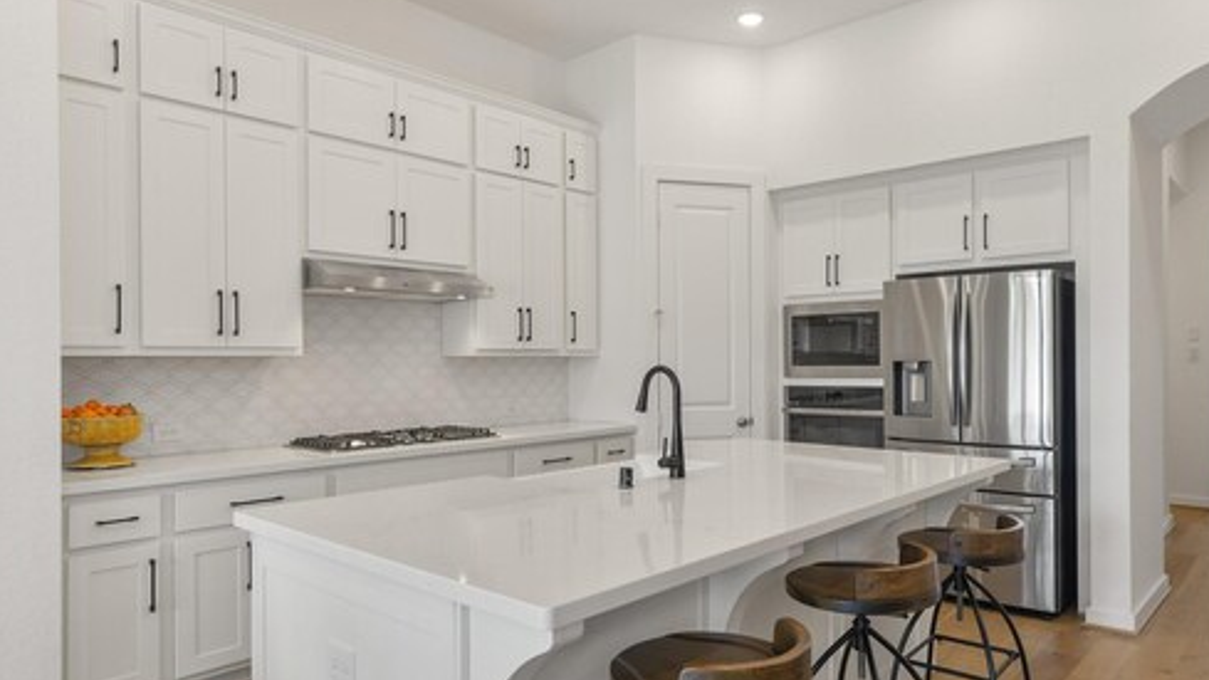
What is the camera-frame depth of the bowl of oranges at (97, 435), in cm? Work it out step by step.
Edge pixels: (61, 432), (142, 432)
True size across the view ≈ 28.8 cm
Size in the image = 142 - 61 = 81 px
Focal length ≈ 830 px
Distance from the camera = focal length × true size / size in the image = 830 × 28.8 / 81 = 295.1 cm
